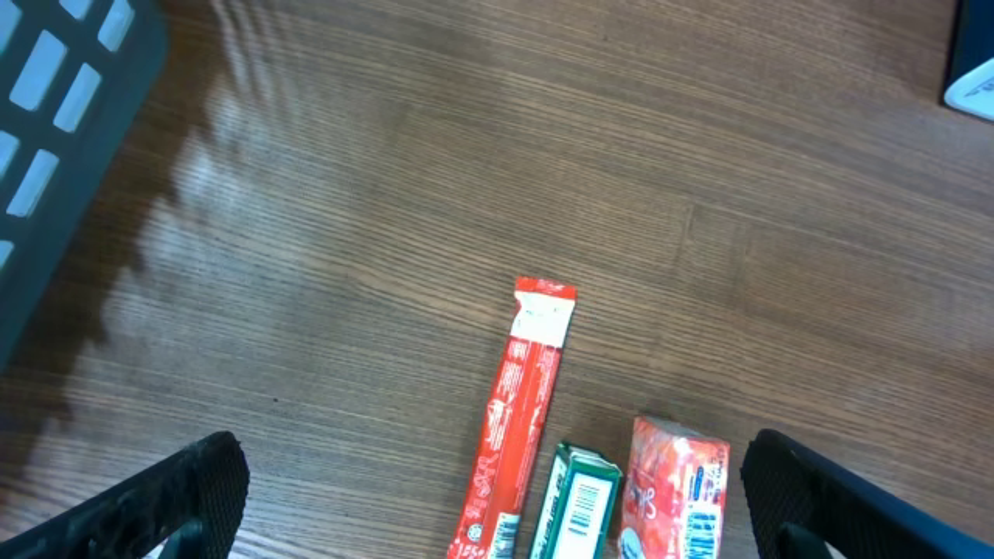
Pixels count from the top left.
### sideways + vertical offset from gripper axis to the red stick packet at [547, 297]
To center the red stick packet at [547, 297] on the tool axis, the gripper moves 2.5 centimeters right and 4.7 centimeters down.

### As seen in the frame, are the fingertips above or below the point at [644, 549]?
In the frame, the fingertips are above the point at [644, 549].

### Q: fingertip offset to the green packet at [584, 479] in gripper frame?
Travel 3.9 centimeters right, 10.6 centimeters down and 9.2 centimeters forward.

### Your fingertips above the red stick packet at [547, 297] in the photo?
No.

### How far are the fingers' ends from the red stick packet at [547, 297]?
About 16.3 centimeters from the red stick packet at [547, 297].

